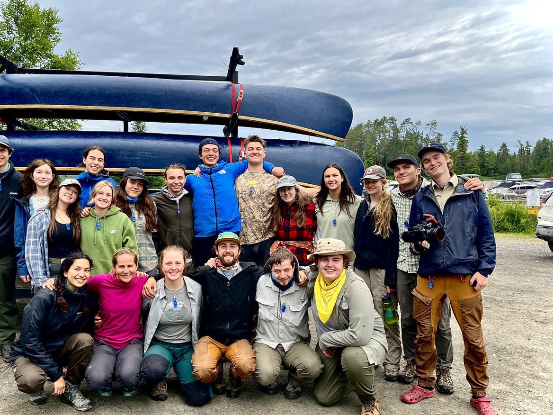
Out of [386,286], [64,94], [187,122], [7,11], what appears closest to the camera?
[386,286]

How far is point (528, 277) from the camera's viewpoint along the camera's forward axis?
25.8 ft

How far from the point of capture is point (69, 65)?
795 inches

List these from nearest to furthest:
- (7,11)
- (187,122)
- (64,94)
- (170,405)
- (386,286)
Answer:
(170,405) → (386,286) → (64,94) → (187,122) → (7,11)

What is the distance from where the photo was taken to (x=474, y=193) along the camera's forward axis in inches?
125

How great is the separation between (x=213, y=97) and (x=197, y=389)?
3.71 metres

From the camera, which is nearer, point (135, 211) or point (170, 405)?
point (170, 405)

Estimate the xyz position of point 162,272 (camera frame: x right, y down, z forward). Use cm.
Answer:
(-94, 54, 328)

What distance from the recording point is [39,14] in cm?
1929

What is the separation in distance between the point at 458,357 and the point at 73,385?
3574 millimetres

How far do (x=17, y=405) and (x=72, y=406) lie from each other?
406mm

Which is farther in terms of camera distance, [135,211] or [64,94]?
[64,94]

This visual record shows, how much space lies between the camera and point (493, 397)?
3334mm

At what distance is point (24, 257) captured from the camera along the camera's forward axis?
3.45 metres

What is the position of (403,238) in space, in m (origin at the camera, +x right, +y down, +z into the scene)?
(0.98, 0.24, 3.22)

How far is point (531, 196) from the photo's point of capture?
2079 cm

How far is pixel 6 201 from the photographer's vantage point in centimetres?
363

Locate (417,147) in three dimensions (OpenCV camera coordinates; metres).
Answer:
(26.38, -11.35, 78.23)

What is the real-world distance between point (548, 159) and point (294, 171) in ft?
305

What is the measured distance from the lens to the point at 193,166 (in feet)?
17.3

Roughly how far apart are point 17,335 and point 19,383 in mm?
1923

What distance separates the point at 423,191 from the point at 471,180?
35 centimetres

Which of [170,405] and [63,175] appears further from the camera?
[63,175]
